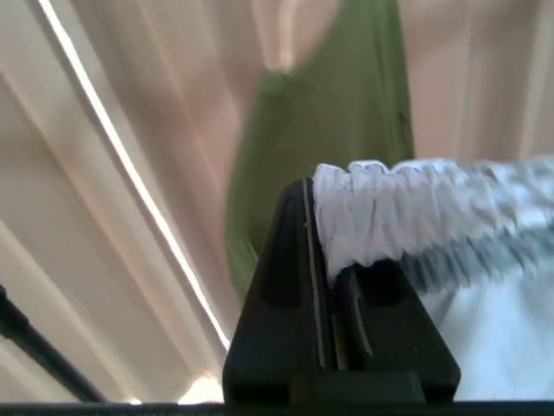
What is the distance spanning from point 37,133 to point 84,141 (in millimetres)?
54

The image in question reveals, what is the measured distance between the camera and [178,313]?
0.725 m

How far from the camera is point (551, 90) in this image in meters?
0.567

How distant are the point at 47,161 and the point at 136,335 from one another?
39.2 centimetres

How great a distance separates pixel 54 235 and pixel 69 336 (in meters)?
0.233

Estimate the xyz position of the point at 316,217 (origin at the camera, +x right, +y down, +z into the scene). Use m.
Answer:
(0.012, 0.003, 0.107)

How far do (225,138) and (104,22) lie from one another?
192mm

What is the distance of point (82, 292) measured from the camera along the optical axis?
64.1 cm

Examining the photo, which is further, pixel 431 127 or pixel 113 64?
pixel 431 127

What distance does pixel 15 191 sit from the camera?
0.514m

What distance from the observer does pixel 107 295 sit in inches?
25.90

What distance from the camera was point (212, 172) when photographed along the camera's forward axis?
1.810 feet

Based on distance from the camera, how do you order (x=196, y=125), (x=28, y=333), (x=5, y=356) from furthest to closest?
(x=5, y=356) → (x=196, y=125) → (x=28, y=333)

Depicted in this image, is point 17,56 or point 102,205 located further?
point 102,205

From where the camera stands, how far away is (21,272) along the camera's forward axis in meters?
0.584

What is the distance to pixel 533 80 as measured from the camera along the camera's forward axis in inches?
21.77

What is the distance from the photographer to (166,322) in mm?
735

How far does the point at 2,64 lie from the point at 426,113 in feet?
1.818

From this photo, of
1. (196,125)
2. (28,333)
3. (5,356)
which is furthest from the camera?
(5,356)

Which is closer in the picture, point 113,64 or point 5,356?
point 113,64

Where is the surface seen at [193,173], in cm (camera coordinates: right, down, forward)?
(-12.0, -5.0, 54.8)

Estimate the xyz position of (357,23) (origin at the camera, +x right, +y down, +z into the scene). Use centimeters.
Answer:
(9.8, -22.3, 44.4)

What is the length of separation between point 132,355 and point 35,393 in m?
0.253
